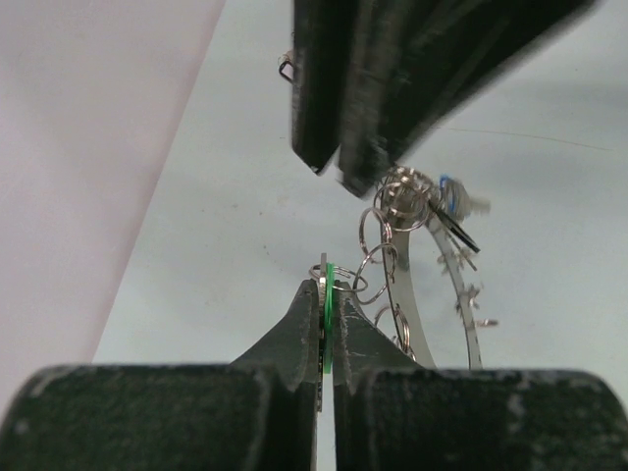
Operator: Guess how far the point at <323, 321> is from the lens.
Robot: About 10.6 centimetres
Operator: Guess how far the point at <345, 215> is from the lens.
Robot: About 48.3 centimetres
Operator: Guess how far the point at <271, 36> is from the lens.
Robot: About 62.2 centimetres
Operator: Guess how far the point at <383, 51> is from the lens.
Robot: About 8.9 centimetres
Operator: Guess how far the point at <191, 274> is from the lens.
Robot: About 61.3 centimetres
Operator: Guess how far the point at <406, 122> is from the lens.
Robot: About 10.5 centimetres
